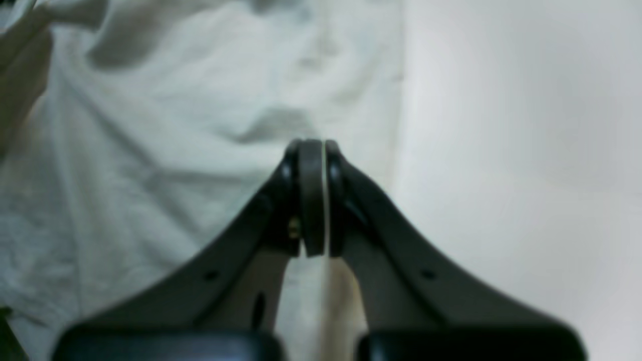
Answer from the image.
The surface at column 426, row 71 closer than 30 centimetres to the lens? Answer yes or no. Yes.
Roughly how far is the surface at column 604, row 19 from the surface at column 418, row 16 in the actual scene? About 9.9 centimetres.
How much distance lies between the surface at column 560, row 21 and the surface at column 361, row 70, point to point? About 11.2 centimetres.
